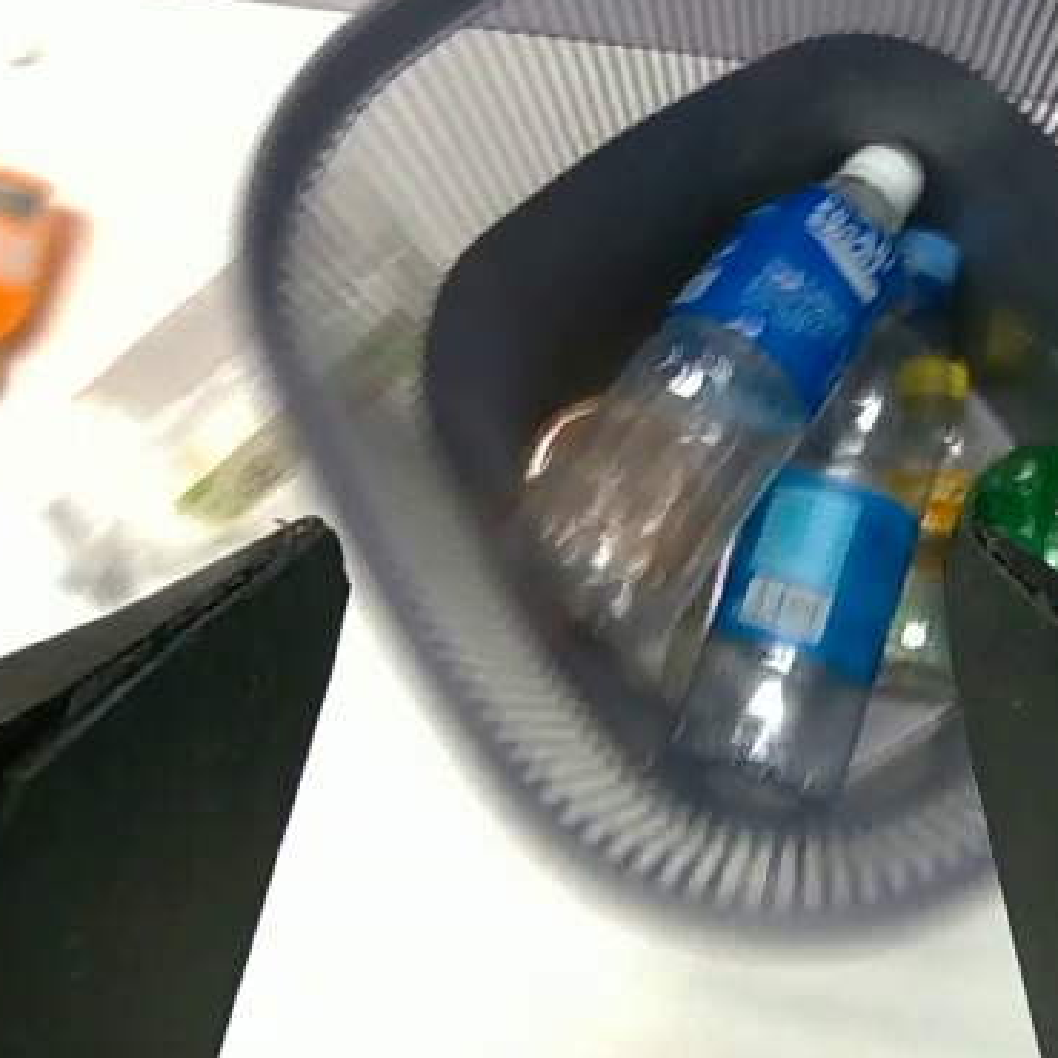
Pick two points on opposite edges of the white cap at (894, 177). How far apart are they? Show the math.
Actual span ≈ 2.9 cm
Opposite edges: (858, 149), (919, 197)
Apparent span = √((919 - 858)² + (197 - 149)²) = 78 px
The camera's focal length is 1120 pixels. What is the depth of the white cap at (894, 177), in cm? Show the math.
Depth = focal length · actual span / apparent span = 1120 · 2.9 / 78 = 41.6 cm
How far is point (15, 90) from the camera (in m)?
0.647
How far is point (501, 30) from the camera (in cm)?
30.4
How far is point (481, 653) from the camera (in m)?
0.264
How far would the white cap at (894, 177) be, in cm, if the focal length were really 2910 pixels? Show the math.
Depth = focal length · actual span / apparent span = 2910 · 2.9 / 78 = 108.2 cm
